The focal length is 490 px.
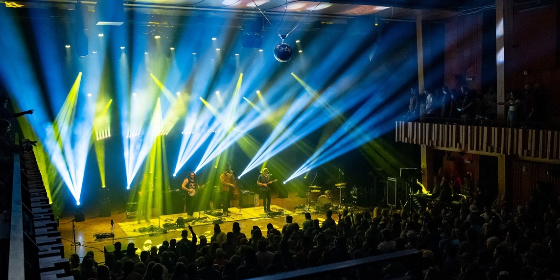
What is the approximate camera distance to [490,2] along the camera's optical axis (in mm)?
12579

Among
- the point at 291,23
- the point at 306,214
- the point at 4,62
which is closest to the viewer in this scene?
the point at 306,214

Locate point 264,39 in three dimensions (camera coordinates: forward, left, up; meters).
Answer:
(15.09, 0.48, 3.10)

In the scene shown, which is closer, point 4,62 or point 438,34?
point 4,62

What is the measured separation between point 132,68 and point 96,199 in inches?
158

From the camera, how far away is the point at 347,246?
7.23m

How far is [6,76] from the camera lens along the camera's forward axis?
40.0ft

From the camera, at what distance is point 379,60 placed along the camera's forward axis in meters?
16.7

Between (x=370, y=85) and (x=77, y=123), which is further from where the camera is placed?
(x=370, y=85)

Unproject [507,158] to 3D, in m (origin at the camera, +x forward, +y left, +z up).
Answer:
(12.34, -5.77, -0.47)

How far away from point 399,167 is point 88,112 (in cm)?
1007

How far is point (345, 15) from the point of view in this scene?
13921mm

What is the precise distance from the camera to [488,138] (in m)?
12.2

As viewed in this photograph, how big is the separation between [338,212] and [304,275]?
1276cm

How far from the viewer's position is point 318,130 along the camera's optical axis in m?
17.5

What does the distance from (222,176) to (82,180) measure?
407 centimetres

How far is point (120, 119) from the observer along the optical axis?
14.4 meters

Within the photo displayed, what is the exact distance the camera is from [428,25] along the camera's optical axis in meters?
15.9

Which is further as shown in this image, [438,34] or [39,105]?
[438,34]

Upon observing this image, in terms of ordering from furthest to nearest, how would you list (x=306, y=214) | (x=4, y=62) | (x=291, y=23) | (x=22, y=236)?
(x=291, y=23)
(x=4, y=62)
(x=306, y=214)
(x=22, y=236)

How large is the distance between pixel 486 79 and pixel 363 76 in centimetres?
407

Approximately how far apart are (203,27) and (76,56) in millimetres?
3572

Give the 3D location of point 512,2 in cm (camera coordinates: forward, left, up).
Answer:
(1206, -573, 340)
